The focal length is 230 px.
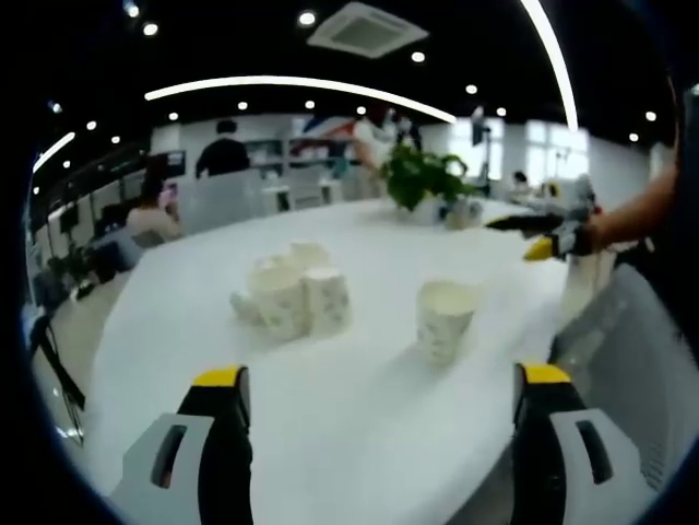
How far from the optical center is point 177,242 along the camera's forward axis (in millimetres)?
760

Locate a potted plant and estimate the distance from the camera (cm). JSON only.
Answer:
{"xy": [421, 181], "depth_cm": 75.7}

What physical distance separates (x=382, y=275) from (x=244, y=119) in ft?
17.363

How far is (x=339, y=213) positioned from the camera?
3.464ft

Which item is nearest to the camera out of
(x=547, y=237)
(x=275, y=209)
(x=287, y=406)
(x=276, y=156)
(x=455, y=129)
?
(x=287, y=406)

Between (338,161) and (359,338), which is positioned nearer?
(359,338)

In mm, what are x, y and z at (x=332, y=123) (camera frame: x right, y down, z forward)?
(-990, -3609, 4918)

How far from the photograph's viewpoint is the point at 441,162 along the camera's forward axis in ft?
2.482

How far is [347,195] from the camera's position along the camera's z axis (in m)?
3.022

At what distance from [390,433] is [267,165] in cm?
534.9

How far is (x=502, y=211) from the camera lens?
4.164 ft

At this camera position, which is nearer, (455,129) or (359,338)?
(359,338)

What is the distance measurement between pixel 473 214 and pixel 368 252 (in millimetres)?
477

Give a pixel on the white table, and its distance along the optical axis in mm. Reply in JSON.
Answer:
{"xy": [360, 438], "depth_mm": 170}

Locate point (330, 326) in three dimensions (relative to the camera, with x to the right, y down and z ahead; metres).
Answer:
(-0.056, 0.076, 0.299)

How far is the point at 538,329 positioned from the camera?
0.291 meters

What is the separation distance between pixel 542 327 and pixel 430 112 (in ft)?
19.273

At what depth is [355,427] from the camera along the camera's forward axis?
0.593ft

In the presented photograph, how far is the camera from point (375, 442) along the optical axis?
0.544 ft
